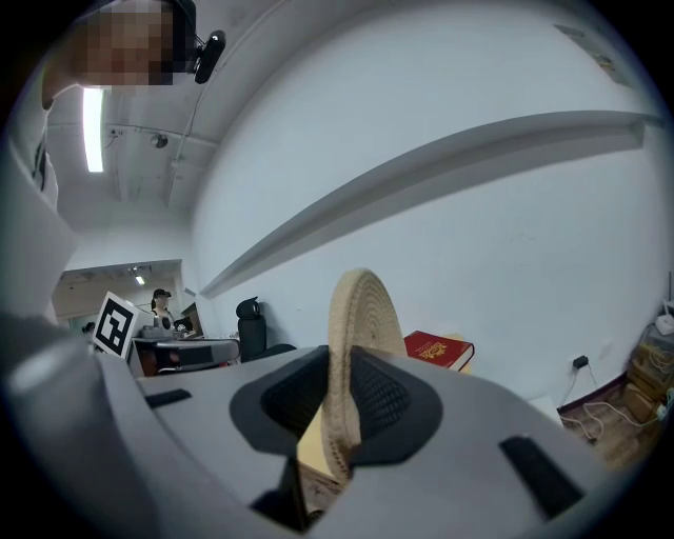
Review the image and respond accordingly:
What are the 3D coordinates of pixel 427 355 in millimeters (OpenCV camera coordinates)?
(301, 297, 471)

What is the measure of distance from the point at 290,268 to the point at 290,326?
0.444 m

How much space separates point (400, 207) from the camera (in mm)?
667

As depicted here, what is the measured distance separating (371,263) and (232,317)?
191.9 centimetres

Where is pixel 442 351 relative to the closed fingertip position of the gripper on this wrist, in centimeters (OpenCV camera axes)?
(36.1, 22.9, 35.0)

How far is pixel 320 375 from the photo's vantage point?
0.303 feet

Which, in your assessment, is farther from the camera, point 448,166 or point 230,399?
point 448,166

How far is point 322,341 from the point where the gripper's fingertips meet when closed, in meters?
0.973

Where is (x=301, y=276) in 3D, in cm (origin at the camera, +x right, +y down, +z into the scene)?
(-24.9, 4.5, 101.6)

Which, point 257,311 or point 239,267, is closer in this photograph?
point 257,311

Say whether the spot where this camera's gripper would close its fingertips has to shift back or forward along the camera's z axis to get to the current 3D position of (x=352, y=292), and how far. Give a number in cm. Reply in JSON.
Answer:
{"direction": "forward", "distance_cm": 2.4}

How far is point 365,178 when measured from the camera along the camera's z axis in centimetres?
61.0

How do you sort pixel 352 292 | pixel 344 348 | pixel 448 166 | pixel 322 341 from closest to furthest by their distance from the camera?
pixel 344 348 < pixel 352 292 < pixel 448 166 < pixel 322 341

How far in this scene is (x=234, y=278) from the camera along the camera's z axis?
157.8 centimetres

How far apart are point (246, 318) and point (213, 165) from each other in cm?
198.4

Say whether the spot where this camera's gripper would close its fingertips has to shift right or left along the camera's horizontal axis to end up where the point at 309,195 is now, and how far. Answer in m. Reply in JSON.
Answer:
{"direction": "left", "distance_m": 0.142}

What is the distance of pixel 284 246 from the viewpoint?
1.075 metres

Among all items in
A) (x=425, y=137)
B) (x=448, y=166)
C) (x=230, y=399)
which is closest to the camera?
(x=230, y=399)

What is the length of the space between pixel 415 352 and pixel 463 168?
77.1 centimetres

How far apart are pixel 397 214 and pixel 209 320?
323.9 centimetres

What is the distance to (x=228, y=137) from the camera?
128.4cm

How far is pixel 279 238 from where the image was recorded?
3.408 feet

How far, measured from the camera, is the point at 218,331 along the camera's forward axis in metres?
2.209

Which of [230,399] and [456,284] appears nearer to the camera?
[230,399]

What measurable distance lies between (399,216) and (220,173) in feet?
6.242

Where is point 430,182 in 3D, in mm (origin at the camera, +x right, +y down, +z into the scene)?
(392, -377, 587)

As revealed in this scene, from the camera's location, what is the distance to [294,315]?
1.096 metres
